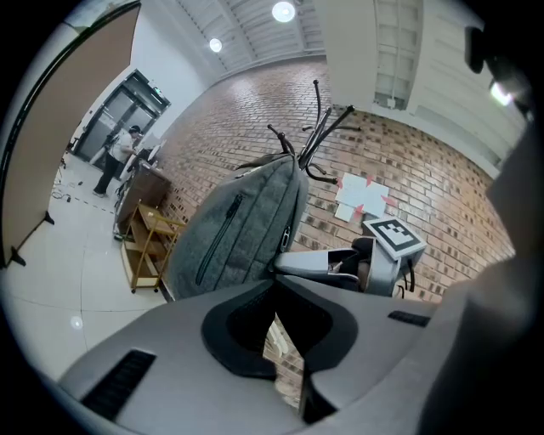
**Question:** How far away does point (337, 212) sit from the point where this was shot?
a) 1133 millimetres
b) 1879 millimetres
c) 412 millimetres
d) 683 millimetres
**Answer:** d

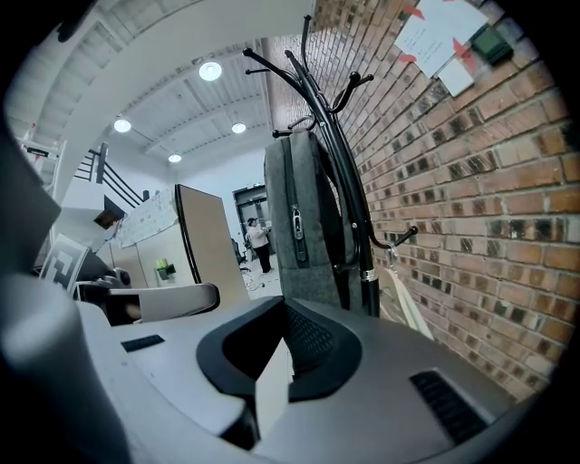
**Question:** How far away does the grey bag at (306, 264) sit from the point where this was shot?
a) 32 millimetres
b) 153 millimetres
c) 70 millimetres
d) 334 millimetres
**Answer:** b

